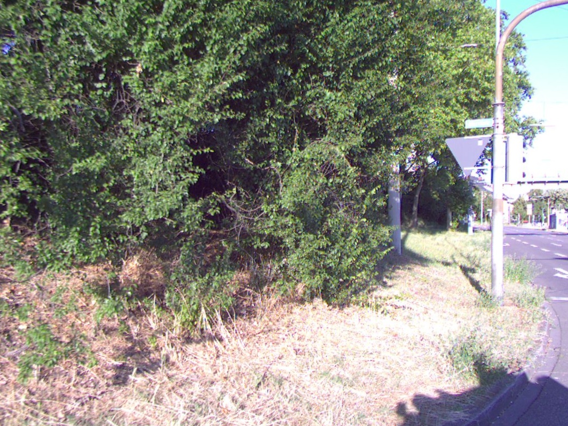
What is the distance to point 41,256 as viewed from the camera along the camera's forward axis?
353 centimetres

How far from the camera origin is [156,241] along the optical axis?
6292 mm

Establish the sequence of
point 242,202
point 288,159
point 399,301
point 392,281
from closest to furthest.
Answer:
point 242,202
point 288,159
point 399,301
point 392,281

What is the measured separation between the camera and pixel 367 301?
744 centimetres

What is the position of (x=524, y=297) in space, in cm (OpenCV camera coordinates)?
(445, 152, 1028)

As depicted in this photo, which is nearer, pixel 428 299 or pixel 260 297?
pixel 260 297

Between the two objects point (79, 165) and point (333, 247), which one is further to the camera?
point (333, 247)

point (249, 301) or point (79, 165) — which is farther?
point (249, 301)

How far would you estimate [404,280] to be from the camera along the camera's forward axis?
10302mm

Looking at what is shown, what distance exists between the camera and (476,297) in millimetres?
10220

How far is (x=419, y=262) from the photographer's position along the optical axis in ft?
48.8

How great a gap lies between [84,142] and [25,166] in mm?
612

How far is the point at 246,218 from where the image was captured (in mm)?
6344

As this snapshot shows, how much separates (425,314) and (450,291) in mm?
3186

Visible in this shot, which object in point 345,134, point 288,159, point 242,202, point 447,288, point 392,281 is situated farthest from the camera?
point 447,288

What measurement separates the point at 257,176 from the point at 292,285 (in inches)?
57.9

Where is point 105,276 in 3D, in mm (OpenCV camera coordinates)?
(-1629, 561, 4713)

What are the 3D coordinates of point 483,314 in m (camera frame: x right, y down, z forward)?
(3.07, 1.52, 8.51)

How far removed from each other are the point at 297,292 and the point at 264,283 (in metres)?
0.67

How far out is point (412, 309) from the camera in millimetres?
7784

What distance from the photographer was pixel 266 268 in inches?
252

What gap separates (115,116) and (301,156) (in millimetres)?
2157

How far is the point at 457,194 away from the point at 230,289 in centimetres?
5213
